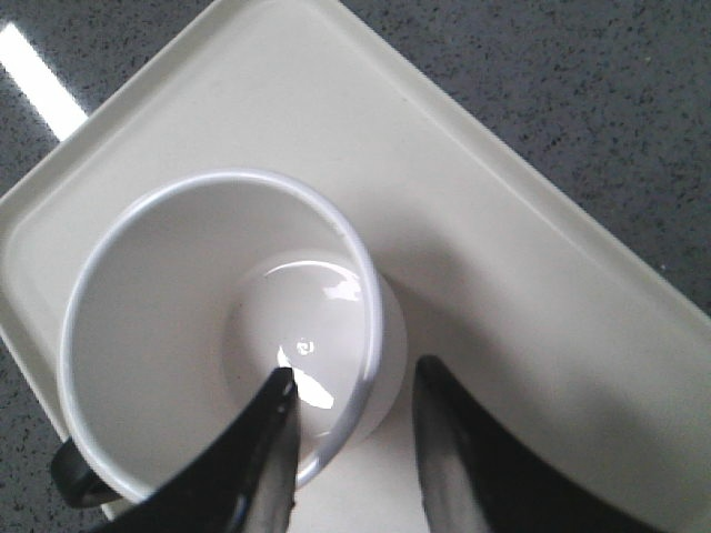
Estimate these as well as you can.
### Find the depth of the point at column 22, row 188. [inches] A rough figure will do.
11

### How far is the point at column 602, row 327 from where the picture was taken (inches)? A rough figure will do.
8

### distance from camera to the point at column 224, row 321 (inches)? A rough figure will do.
9

